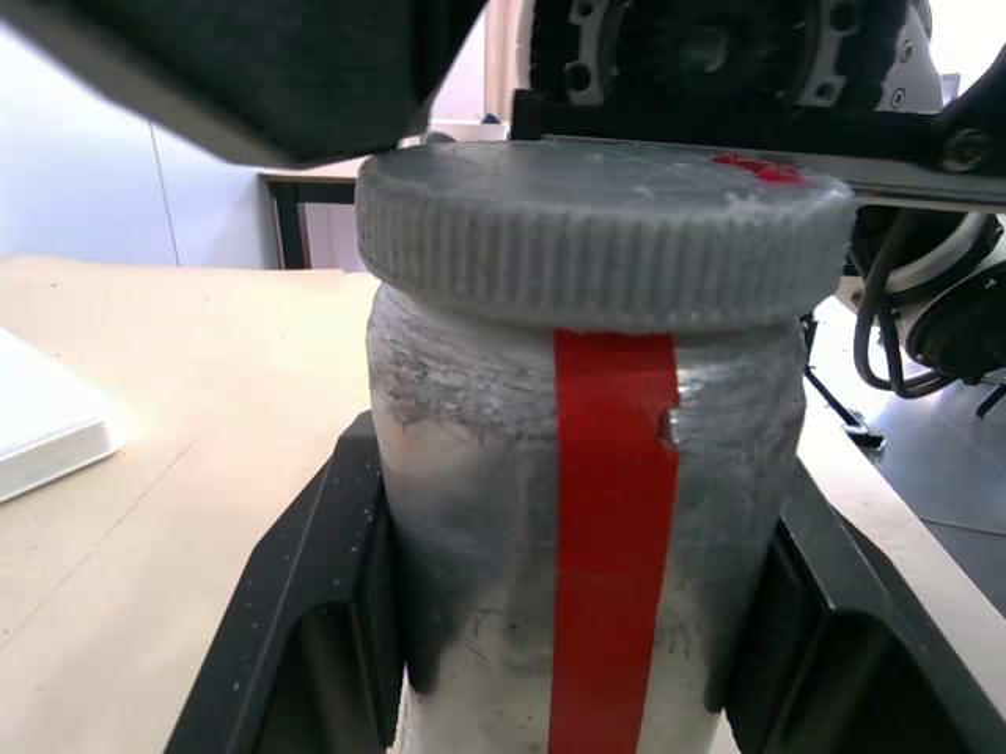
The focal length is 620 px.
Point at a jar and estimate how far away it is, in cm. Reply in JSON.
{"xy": [535, 519], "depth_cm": 5.6}
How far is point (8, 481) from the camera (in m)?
0.314
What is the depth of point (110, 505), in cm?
31.3
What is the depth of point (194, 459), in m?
0.352
